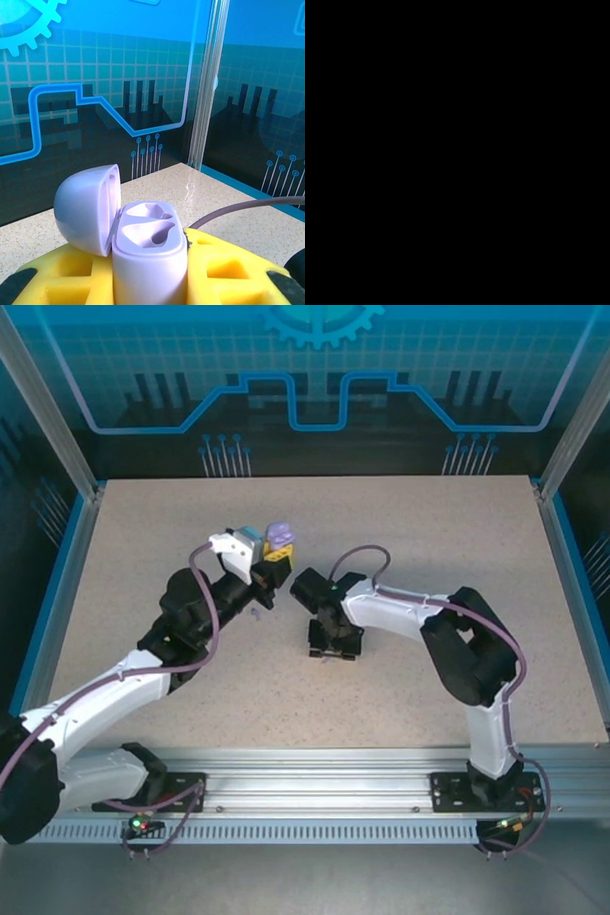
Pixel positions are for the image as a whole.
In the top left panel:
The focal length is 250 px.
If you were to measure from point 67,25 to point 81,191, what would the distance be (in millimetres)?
524

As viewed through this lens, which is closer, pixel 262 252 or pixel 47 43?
pixel 47 43

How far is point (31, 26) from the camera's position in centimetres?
44.7

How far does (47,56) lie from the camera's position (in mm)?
482

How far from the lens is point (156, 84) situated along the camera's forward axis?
27.47 inches

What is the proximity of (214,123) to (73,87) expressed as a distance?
0.496 meters

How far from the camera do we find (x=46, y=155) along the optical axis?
1.797 feet

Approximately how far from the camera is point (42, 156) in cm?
54.3

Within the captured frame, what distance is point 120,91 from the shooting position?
0.624 metres

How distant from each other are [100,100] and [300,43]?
512 millimetres

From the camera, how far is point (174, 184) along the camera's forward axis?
0.752 m

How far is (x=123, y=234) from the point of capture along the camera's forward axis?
66 millimetres

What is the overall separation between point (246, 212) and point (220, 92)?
1.264 feet

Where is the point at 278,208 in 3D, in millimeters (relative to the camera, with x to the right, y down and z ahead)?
(355, 159, 700)

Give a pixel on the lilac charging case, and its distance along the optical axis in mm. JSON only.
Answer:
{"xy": [149, 255], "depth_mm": 57}

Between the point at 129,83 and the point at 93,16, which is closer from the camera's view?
the point at 93,16

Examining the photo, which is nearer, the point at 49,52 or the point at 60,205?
the point at 60,205

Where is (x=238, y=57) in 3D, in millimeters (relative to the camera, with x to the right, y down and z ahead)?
(255, -281, 734)
